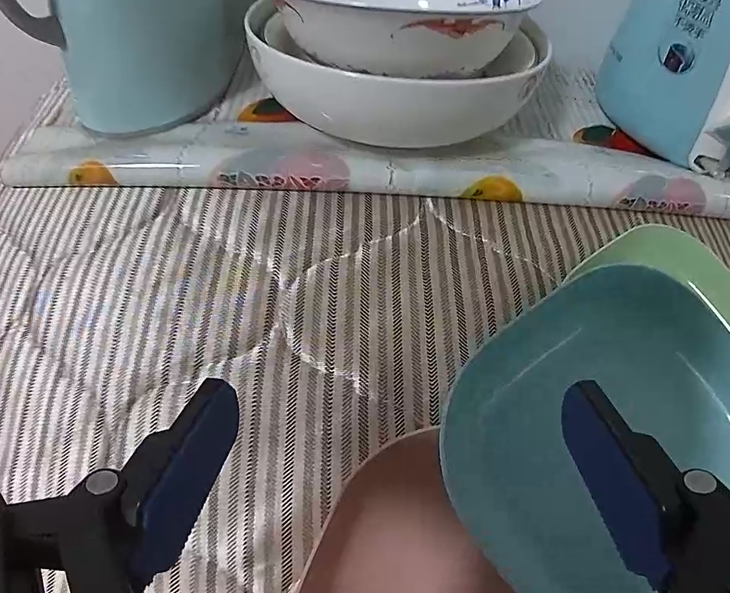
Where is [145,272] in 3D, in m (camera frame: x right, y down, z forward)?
(-0.120, -0.011, 0.237)

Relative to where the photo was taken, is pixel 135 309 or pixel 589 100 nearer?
pixel 135 309

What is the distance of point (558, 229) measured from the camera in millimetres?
266

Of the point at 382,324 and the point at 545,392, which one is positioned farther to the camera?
the point at 382,324

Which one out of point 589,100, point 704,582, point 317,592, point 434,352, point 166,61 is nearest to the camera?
point 704,582

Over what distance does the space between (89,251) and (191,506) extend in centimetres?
21.1

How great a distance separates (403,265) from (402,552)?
14.3 centimetres

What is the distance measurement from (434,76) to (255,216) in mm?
125

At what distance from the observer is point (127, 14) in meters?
0.217

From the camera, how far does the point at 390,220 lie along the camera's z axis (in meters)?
0.262

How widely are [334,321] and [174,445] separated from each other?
14.6 cm

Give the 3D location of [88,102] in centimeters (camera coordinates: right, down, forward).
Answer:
(-19.5, -12.8, 26.5)

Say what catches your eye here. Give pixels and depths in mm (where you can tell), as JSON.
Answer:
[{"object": "blue kettle", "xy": [715, 34], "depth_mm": 213}, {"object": "rolled patterned mat", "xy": [393, 172], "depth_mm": 257}, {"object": "teal plate", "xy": [549, 525], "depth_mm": 145}, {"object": "green plate", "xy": [707, 287]}]

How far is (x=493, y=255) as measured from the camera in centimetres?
25.4

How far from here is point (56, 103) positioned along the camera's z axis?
31.1 cm

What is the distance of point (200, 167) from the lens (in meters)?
0.253

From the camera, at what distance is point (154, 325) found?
222 mm

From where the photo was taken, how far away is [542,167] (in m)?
0.261
